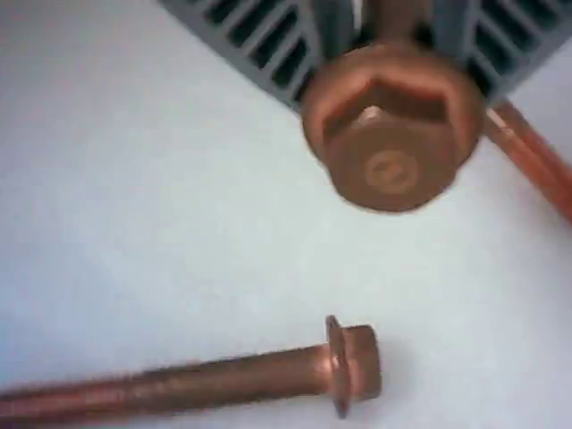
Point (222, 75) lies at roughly 181 mm from the camera.
